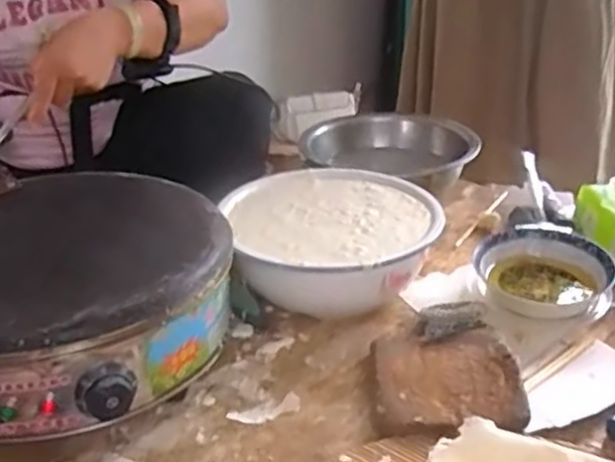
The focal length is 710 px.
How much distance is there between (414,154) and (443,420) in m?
0.637

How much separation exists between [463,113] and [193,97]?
669 millimetres

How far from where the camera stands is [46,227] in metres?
0.779

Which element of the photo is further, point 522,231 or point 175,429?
point 522,231

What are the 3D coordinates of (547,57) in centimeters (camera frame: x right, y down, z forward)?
(51.8, -37.5, 151.1)

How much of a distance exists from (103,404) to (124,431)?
2.71 inches

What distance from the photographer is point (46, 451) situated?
0.683 meters

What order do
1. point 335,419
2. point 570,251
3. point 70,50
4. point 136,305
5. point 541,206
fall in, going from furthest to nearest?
point 541,206 → point 570,251 → point 70,50 → point 335,419 → point 136,305

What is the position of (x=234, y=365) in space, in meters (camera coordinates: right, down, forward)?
(-0.081, 0.150, 0.793)

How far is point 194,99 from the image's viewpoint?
46.19 inches

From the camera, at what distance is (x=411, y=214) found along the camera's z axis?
913 millimetres

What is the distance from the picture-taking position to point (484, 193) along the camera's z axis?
46.07 inches

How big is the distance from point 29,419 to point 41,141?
1.910 ft

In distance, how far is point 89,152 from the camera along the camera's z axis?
3.796 feet

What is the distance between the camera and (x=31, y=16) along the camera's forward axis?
1.011 m

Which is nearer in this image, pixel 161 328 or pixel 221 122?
pixel 161 328

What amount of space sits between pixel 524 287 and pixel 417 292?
0.135m

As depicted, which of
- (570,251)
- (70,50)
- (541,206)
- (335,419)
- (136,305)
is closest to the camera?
(136,305)

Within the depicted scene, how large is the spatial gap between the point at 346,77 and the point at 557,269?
1.498 metres

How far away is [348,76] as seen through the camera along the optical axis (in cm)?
226.9

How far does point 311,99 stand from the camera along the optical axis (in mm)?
2010

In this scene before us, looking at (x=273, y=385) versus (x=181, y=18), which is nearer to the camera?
(x=273, y=385)

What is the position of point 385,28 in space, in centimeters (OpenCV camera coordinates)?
(24.7, -63.7, 221.8)
